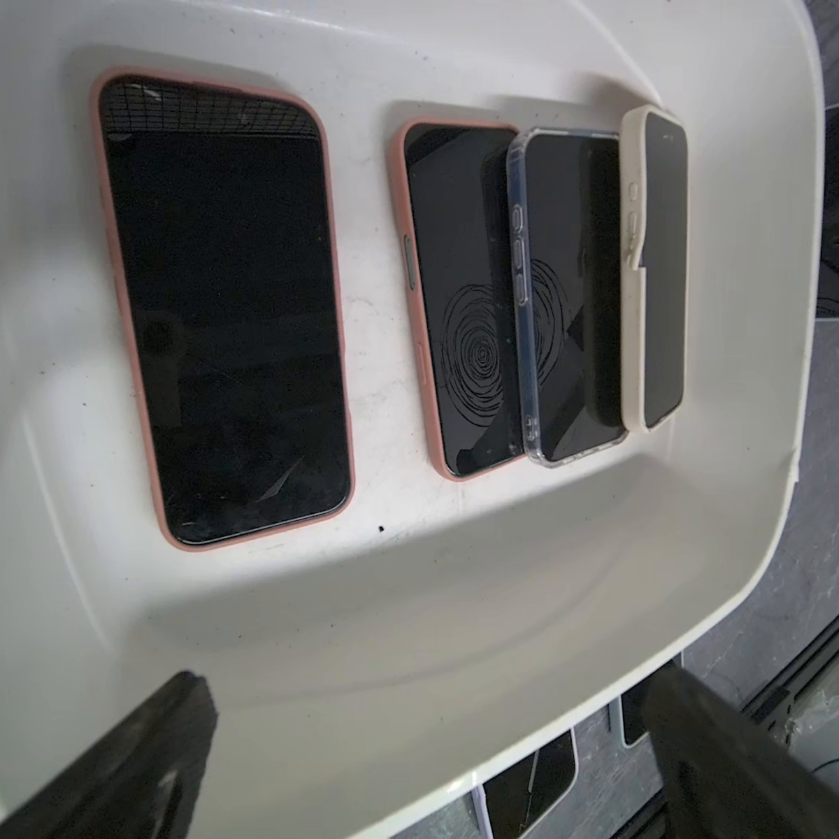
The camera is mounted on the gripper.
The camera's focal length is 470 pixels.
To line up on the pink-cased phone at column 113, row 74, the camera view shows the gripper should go up.
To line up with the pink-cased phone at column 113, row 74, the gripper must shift left.
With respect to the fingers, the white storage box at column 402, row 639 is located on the left.
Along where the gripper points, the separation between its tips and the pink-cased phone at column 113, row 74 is 11 centimetres.
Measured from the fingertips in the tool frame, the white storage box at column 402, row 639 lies 1 centimetre left, 9 centimetres down and 9 centimetres forward.
